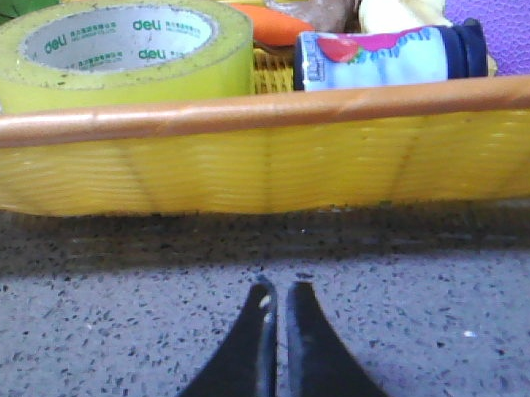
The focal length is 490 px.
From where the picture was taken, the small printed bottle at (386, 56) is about 20.6cm away.
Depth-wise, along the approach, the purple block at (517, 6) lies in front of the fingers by 16.4cm.
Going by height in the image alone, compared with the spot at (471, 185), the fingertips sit lower.
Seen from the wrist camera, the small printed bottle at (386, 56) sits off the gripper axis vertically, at 4.9cm up.
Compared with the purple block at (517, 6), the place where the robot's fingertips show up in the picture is lower.
